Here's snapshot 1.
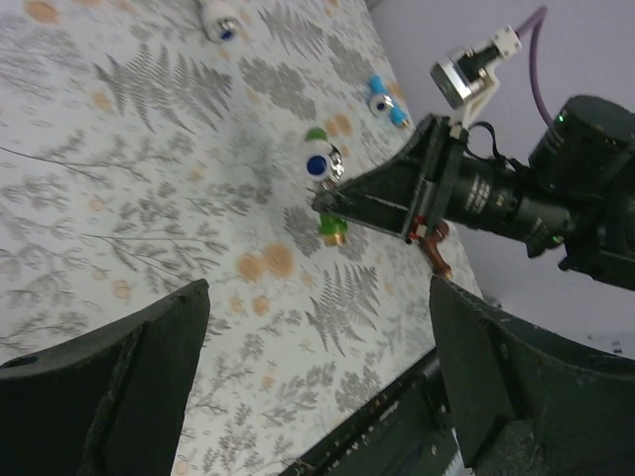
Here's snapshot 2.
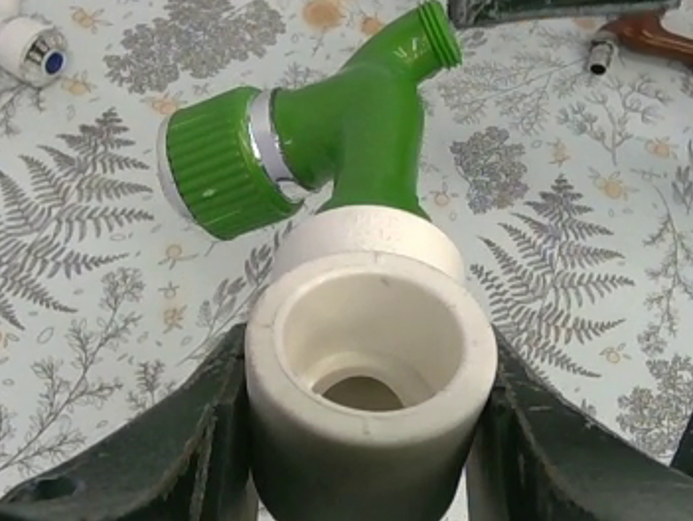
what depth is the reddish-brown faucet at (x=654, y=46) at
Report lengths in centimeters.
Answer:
57.1
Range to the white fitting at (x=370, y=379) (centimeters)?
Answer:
12.4
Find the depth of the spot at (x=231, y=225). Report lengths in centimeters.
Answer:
20.6
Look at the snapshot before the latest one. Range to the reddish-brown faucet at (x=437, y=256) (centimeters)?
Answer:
63.8
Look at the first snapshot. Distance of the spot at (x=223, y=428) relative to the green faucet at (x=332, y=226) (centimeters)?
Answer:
18.5
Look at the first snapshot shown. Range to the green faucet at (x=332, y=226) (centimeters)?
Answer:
33.6
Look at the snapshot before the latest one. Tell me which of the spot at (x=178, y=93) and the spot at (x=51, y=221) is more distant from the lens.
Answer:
spot at (x=178, y=93)
